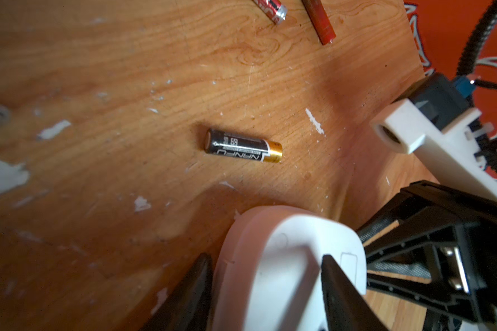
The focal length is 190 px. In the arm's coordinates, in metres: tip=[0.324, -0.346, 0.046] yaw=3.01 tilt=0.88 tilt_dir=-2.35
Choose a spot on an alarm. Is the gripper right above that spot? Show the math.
Alarm: at (287, 257)
Going straight down, the gripper lands at: (271, 264)
Gap right in the image ~ -0.004 m
Gap up in the image ~ 0.008 m
Image right, in the arm's axes = (cos(yaw), sin(yaw)) = (cos(3.01), sin(3.01)) = (-0.991, 0.131)
Image up, in the arm's axes = (-sin(yaw), cos(yaw)) = (-0.131, -0.991)
Move = gap right * image right + gap up * image up = -0.004 * (-0.991, 0.131) + 0.008 * (-0.131, -0.991) = (0.003, -0.008) m
Target = tip + move = (0.324, -0.346) + (0.003, -0.008) = (0.327, -0.354) m
Length of the move = sqrt(0.003**2 + (-0.008)**2) = 0.009 m
Lined up (within 0.02 m)? 0.009 < 0.02, so yes
